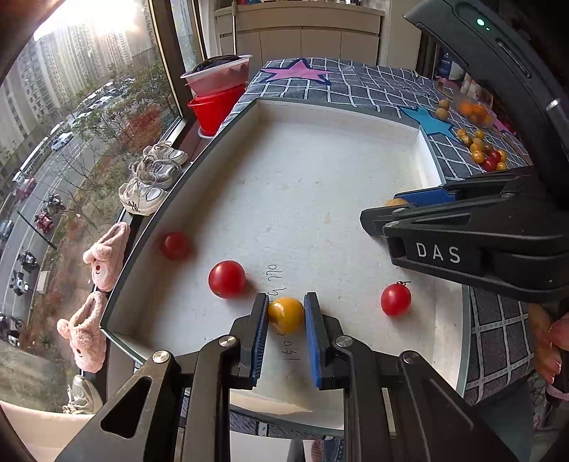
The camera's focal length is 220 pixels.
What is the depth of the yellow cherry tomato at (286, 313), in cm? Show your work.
True span ≈ 2.0 cm
Edge pixels: (284, 296), (289, 333)
Apparent span = √((289 - 284)² + (333 - 296)²) = 37 px
Depth = focal length · true span / apparent span = 220 · 2.0 / 37 = 11.9 cm
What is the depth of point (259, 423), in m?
0.095
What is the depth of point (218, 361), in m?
0.066
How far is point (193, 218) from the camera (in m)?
0.170
